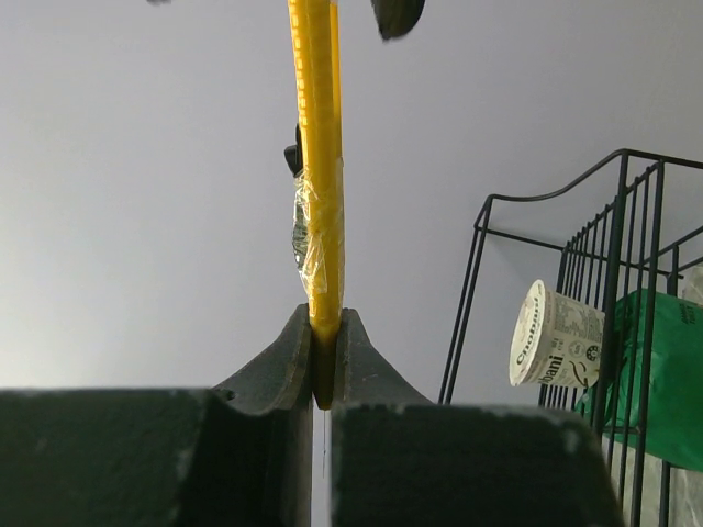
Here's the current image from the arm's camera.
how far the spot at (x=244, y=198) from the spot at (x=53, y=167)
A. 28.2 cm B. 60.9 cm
A.
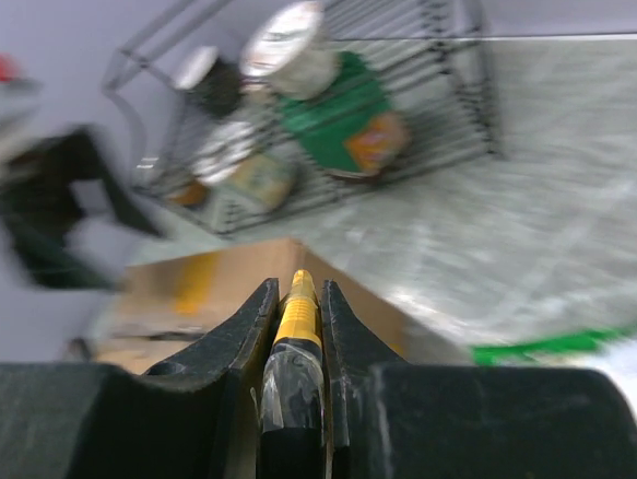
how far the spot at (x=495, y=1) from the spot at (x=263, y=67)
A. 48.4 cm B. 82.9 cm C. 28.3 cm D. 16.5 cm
C.
